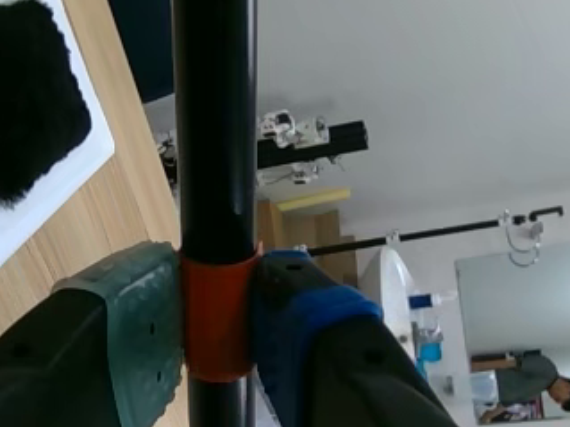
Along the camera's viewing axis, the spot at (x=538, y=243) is 2.5 metres out.
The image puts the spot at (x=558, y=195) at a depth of 2.6 metres.
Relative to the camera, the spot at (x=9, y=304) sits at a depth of 0.4 metres.
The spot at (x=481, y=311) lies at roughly 2.6 metres from the camera.
